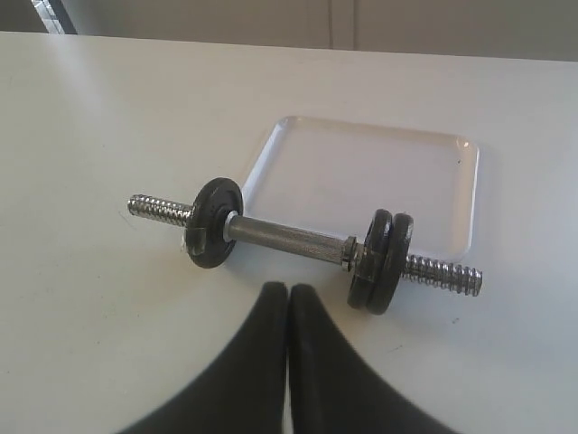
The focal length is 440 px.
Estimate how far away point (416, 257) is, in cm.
38.9
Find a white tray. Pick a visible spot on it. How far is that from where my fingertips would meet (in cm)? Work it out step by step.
Where the fingertips would meet: pixel (286, 316), depth ≈ 12.0 cm
White tray: pixel (321, 175), depth ≈ 54.2 cm
Forward = object depth − fingertip depth = 54.2 − 12.0 = 42.2 cm
Right of the fingertips ≈ 4.2 cm
Down from the fingertips ≈ -5.9 cm
Distance = √(forward² + right² + down²) = √(42.2² + 4.2² + (-5.9)²) = 42.8 cm
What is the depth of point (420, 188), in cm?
50.9
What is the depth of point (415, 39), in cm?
83.9
